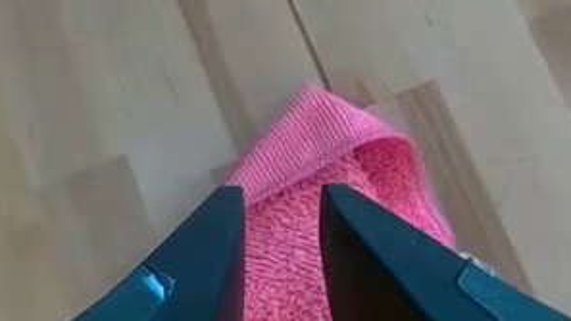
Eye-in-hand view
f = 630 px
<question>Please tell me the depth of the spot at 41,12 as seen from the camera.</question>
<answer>It's about 26.9 centimetres away.</answer>
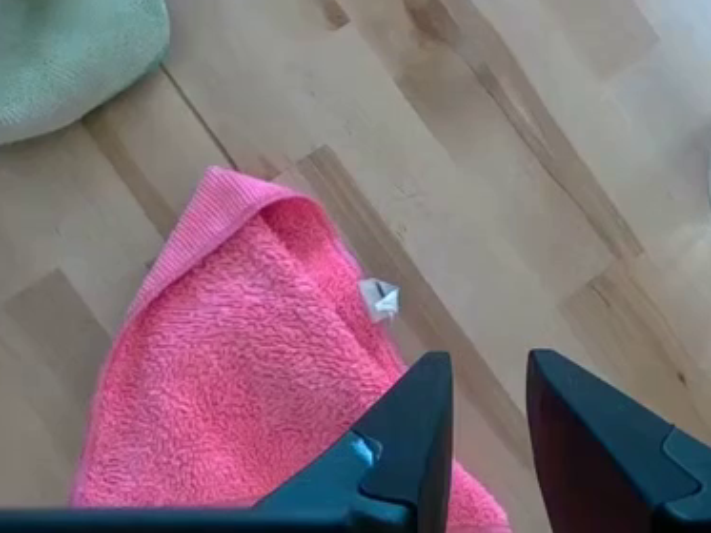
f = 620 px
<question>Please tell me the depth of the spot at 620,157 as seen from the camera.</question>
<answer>It's about 30.6 centimetres away.</answer>
